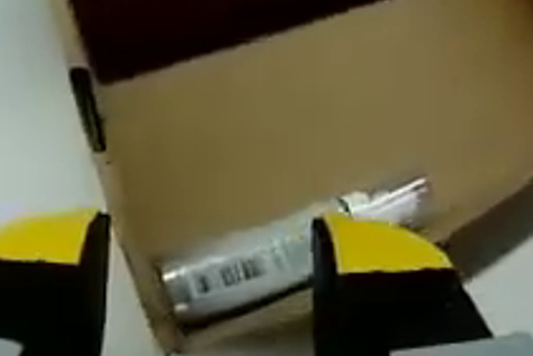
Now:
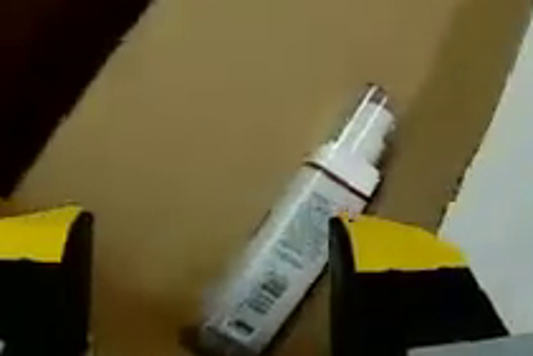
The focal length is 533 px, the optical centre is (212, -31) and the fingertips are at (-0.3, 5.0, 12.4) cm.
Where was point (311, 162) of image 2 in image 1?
[342, 200]
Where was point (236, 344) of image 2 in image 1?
[189, 302]
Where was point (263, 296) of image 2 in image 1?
[236, 271]
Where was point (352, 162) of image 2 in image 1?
[370, 217]
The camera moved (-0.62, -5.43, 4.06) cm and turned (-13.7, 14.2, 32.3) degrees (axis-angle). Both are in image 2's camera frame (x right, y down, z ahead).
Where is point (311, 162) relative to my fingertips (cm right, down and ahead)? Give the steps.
Match in image 1: (342, 200)
Lens distortion: significant, but it mostly cancels in the depth
Without the rotation = (342, 200) rotated by (13.7, -14.2, -32.3) degrees = (269, 1)
Parallax in y = 1 − 162 = -161 px
Pixels from centre = 1 − (-31) = 32 px
Depth = (focal length × move down − pixels from centre × move ahead) / parallax = (533 × (-5.43) − 32 × 4.06) / (-161) = (-2894.19 − 129.92) / (-161) = -3024.11 / (-161) = 18.8 cm
Right of the camera ≈ 3.7 cm
Down from the camera ≈ 7.2 cm
Offset = (right, down, depth) − fingertips = (3.7, 7.2, 18.8) − (-0.3, 5.0, 12.4) = (4.0, 2.2, 6.4) cm
Between the fingers? no
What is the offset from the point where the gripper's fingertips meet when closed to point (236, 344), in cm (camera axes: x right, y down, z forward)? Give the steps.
Match in image 1: (189, 302)
Lens distortion: too large to triangulate
Depth ≈ 15.3 cm
Right of the camera ≈ 0.8 cm
Down from the camera ≈ 13.1 cm
Offset = (right, down, depth) − fingertips = (0.8, 13.1, 15.3) − (-0.3, 5.0, 12.4) = (1.1, 8.1, 2.9) cm
Between the fingers? no
